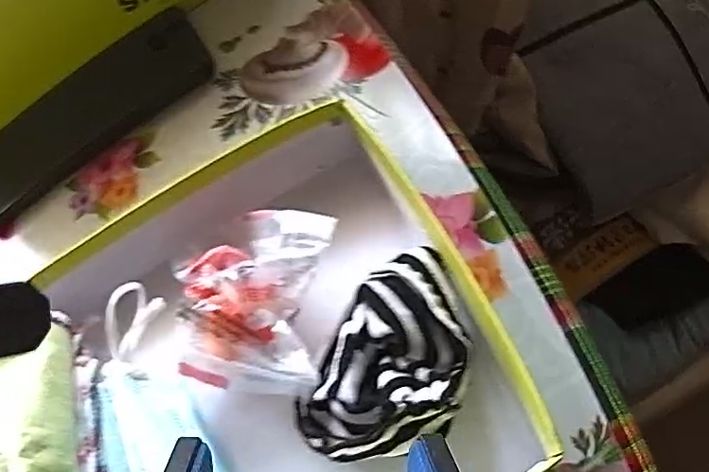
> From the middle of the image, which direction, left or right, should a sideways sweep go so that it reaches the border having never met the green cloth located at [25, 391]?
Right.
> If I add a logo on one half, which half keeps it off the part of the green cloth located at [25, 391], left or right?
Right.
